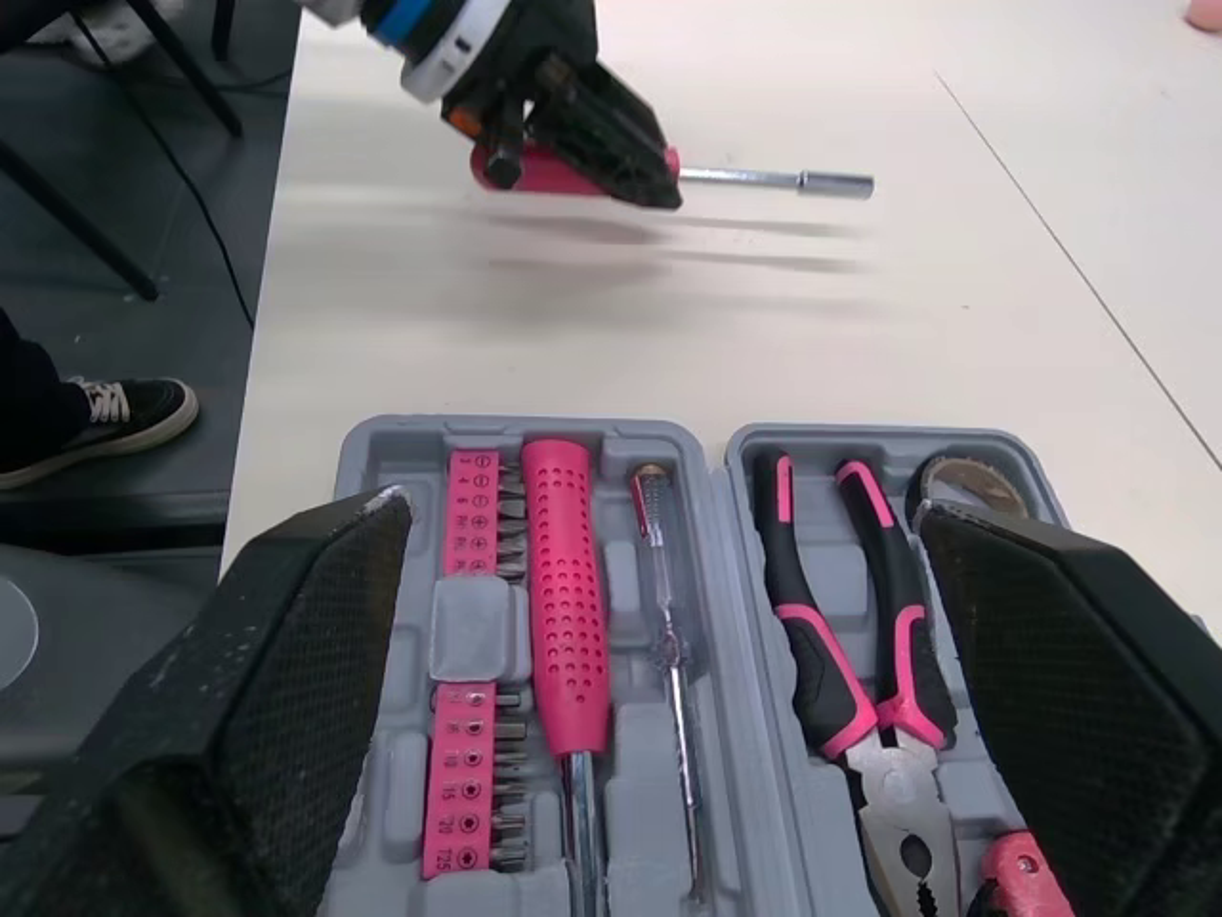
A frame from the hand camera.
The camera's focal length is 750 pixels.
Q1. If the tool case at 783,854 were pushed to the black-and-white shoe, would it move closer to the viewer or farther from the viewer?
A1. farther

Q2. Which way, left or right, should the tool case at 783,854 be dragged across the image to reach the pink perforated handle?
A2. left

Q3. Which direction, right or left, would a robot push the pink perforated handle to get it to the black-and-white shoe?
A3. left

